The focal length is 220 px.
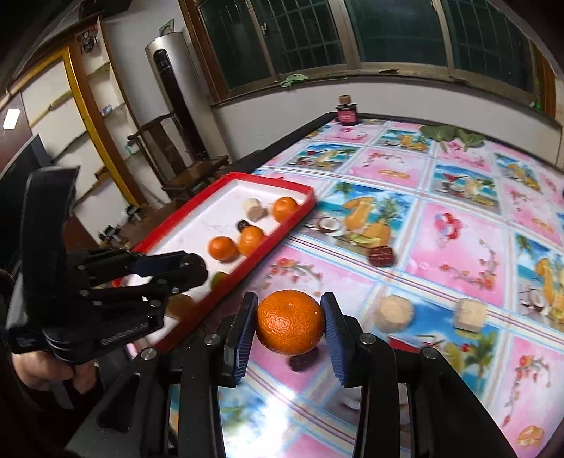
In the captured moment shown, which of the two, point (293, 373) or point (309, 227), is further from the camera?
point (309, 227)

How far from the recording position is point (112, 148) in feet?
4.109

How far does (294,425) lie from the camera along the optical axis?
12.2 centimetres

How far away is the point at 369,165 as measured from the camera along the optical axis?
0.351 metres

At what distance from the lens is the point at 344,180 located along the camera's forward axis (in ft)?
1.085

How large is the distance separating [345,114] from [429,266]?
0.499 m

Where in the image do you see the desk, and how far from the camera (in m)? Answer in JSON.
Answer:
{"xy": [458, 247], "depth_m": 0.190}

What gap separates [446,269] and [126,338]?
0.270 m

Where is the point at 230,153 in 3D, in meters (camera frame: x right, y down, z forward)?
(-0.589, -0.925, 2.052)

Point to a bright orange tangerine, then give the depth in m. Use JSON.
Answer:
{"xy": [289, 321], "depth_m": 0.101}

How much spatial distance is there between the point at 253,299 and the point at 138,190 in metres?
2.043

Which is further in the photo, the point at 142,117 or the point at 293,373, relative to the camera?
the point at 142,117

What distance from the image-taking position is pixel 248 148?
74.06 inches

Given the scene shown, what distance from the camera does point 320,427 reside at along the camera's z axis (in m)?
0.117

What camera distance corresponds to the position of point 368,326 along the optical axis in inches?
6.61

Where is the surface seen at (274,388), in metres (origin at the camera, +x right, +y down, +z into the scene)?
(-0.011, 0.120, 0.149)

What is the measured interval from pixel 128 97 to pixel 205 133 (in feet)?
2.777

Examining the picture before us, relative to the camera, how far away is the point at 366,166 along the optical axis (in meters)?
0.350
